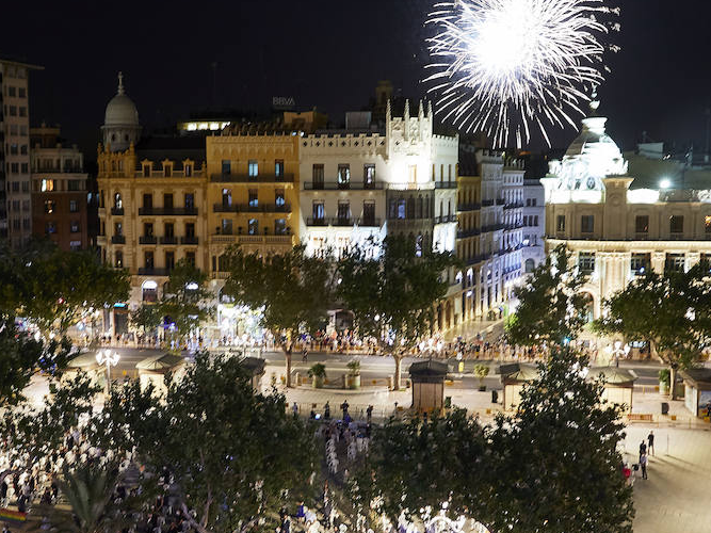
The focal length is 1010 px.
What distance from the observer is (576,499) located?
92.8 ft

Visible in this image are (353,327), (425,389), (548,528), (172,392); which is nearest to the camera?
(548,528)

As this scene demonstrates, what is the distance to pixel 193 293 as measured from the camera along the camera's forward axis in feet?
240

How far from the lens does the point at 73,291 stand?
66.6 metres

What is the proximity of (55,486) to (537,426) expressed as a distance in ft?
68.5

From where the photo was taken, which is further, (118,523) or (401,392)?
(401,392)

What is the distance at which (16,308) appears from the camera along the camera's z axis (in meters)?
63.3

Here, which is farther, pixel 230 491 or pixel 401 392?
pixel 401 392

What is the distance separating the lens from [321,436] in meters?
41.9

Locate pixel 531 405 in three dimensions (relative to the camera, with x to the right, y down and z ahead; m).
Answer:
(5.33, 4.24, 31.03)

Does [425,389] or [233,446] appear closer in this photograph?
[233,446]

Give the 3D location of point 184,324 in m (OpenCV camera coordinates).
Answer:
(-11.81, 4.02, 68.91)

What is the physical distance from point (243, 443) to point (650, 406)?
113 feet

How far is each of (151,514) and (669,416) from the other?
3107cm

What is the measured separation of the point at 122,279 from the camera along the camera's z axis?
72.0 meters

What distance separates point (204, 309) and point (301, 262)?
7863 millimetres

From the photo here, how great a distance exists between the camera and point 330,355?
74.2 m

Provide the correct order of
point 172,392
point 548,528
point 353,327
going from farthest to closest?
point 353,327 > point 172,392 > point 548,528

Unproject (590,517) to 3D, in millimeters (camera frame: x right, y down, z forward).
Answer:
(6449, 6943, 28233)

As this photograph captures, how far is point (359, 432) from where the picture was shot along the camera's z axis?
49645 millimetres

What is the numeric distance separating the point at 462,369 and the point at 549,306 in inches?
279

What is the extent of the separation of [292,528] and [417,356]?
36.2 meters

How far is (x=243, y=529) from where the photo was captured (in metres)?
31.9
